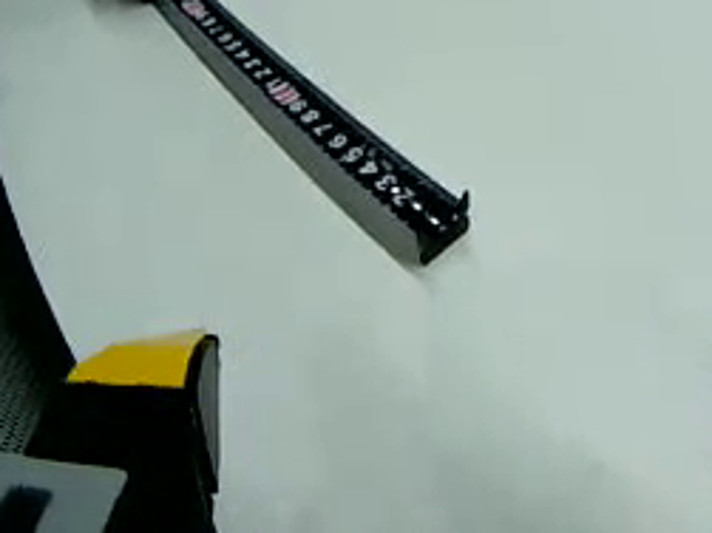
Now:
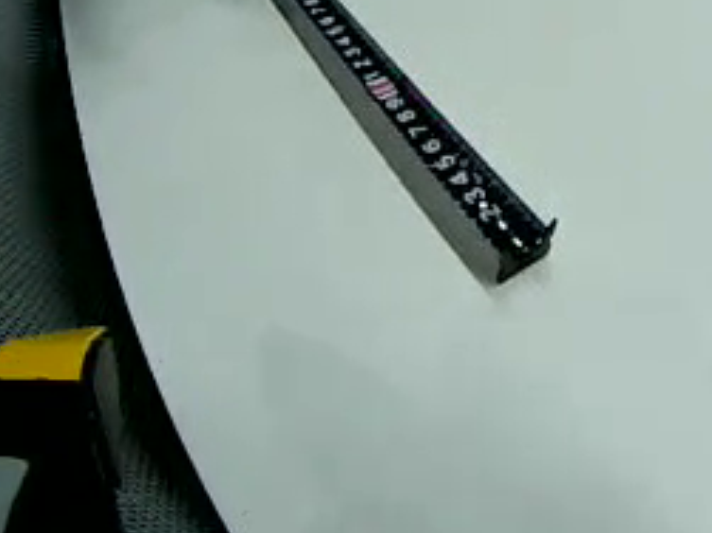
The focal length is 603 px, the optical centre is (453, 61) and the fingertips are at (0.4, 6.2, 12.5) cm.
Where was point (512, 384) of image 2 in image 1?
[450, 361]
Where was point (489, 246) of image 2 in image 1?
[406, 229]
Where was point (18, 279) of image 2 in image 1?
out of view
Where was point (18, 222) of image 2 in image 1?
out of view
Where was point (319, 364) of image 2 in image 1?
[256, 367]
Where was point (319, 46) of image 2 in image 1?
[220, 63]
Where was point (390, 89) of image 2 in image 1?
[292, 93]
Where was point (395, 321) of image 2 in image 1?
[324, 316]
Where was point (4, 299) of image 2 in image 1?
out of view
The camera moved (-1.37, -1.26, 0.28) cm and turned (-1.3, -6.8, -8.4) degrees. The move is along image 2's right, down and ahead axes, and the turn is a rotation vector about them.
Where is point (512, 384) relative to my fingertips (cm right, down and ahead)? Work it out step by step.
Match in image 1: (450, 361)
Lens distortion: too large to triangulate
Depth ≈ 18.4 cm
Right of the camera ≈ 2.0 cm
Down from the camera ≈ 11.0 cm
Offset = (right, down, depth) - fingertips = (2.0, 11.0, 18.4) - (0.4, 6.2, 12.5) = (1.6, 4.8, 5.9) cm
Would closing now pinch that exact spot? no
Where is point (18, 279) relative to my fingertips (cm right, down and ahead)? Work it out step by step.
Match in image 1: out of view, so can't triangulate
Depth ≈ 18.2 cm
Right of the camera ≈ -17.3 cm
Down from the camera ≈ 8.7 cm
Offset = (right, down, depth) - fingertips = (-17.3, 8.7, 18.2) - (0.4, 6.2, 12.5) = (-17.7, 2.5, 5.7) cm
Would closing now pinch that exact spot? no
